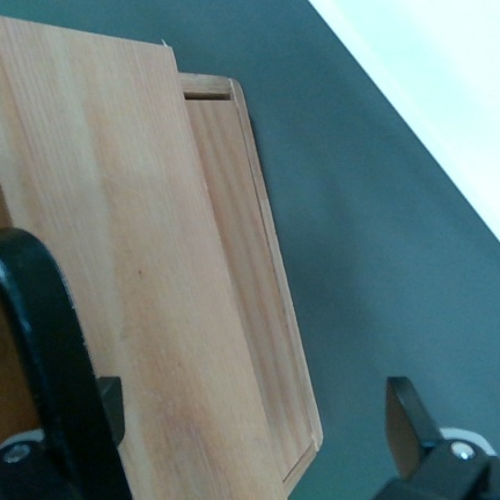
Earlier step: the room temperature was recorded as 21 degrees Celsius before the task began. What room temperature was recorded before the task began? 21 degrees Celsius
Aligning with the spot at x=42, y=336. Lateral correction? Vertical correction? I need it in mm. Left: 45 millimeters, up: 35 millimeters.
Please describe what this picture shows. The picture shows light wooden panels, one partly covering another with a raised rim, against a dark blue-green surface, with black gripper parts at the lower edges and a bright white area at the upper right.
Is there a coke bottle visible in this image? No, there is no coke bottle visible in the image.
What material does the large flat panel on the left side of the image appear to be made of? The panel appears to be made of light-coloured wood.
